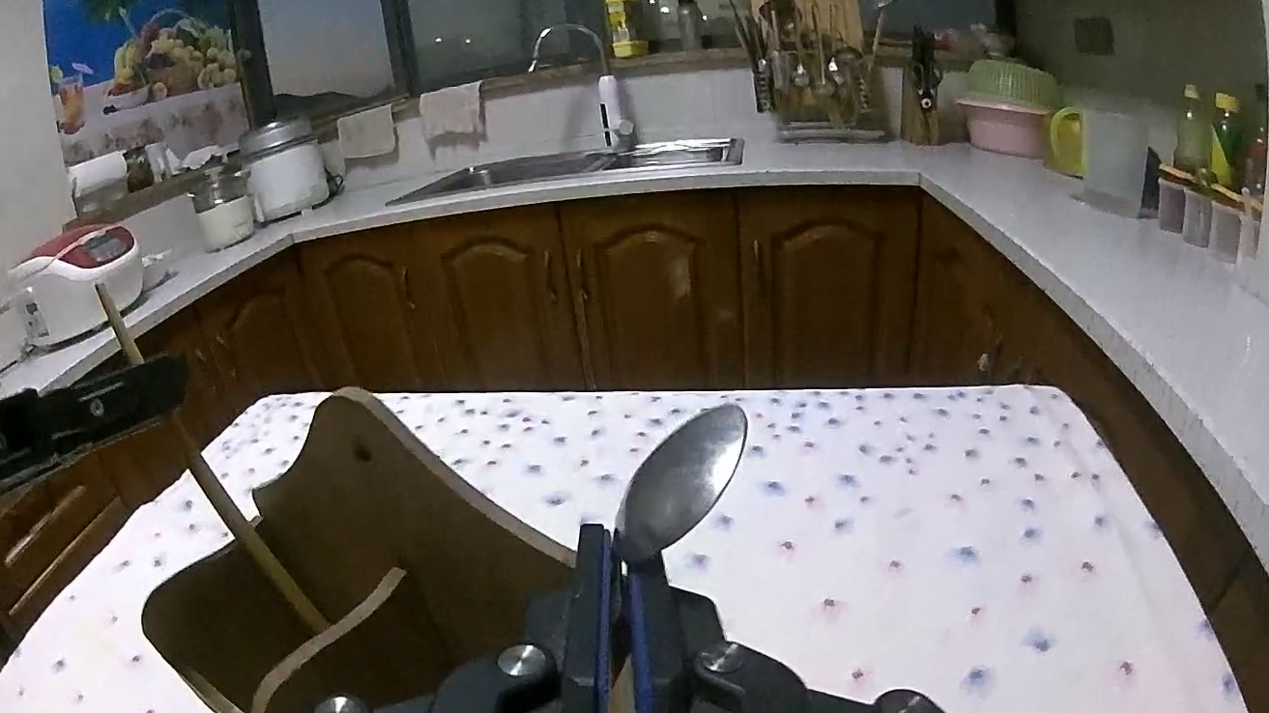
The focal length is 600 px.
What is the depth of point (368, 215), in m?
1.248
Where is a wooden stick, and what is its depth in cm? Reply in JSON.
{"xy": [199, 469], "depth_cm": 16.4}
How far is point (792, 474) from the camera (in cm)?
36.7
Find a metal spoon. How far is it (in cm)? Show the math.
Location: (672, 491)
Edges: (618, 555), (741, 408)
Size in pixels = √((741 − 618)² + (555 − 408)²) = 192 px
True size ≈ 3.6 cm
Depth = focal length × true size / size in pixels = 600 × 3.6 / 192 = 11.2 cm
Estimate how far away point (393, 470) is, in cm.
13.8
